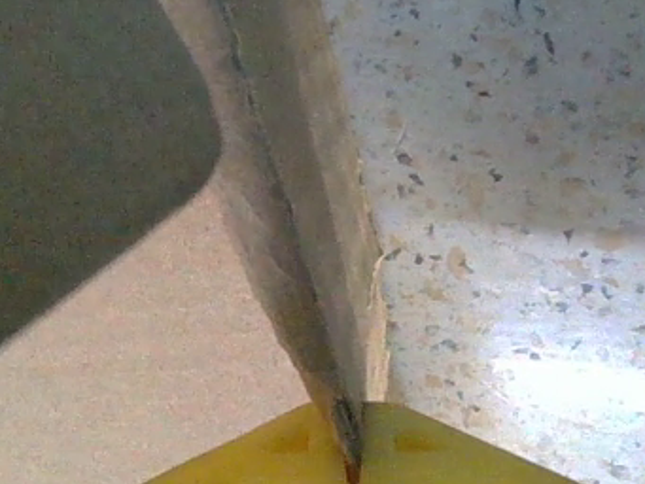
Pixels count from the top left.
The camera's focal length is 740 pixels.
how far away is the spot at pixel (511, 193) from the spot at pixel (156, 265)
Answer in m. Reply in plain English. Answer: As the crow flies, the spot at pixel (156, 265) to the spot at pixel (511, 193) is 0.066m.
how far away is the thin cardboard wall located at (278, 144) from the spot at pixel (278, 390)
Answer in m. Reply in plain English. Answer: As the crow flies, the spot at pixel (278, 390) to the thin cardboard wall located at (278, 144) is 0.075m.
how far away is the spot at pixel (502, 21) from the spot at pixel (617, 405)
Answer in m. Reply in plain English. Answer: As the crow flies, the spot at pixel (617, 405) to the spot at pixel (502, 21) is 0.066m.
how far away is the spot at pixel (277, 430) from the spot at pixel (144, 363)
Answer in m. Reply in plain English. Answer: As the crow flies, the spot at pixel (144, 363) to the spot at pixel (277, 430) is 0.072m.
Which sits closer to the camera, the thin cardboard wall located at (278, 144) or the spot at pixel (617, 405), in this frame? Reply in plain English. Answer: Comparing the thin cardboard wall located at (278, 144) with the spot at pixel (617, 405), the nearer to the camera is the thin cardboard wall located at (278, 144).
Where along the depth axis is the spot at pixel (511, 193), counting from the camera? Answer in m. Reply in plain English. Answer: From the viewpoint of this photo, the spot at pixel (511, 193) is 0.116m away.
Please report the distance between the lens and the spot at pixel (278, 390). Answer in m. Reply in plain English. Answer: In camera coordinates, the spot at pixel (278, 390) has a depth of 0.144m.
Hey, which is nearer the camera, the spot at pixel (277, 430) or the spot at pixel (156, 265)? Reply in plain English. Answer: Measured from the camera, the closer of the spot at pixel (277, 430) and the spot at pixel (156, 265) is the spot at pixel (277, 430).
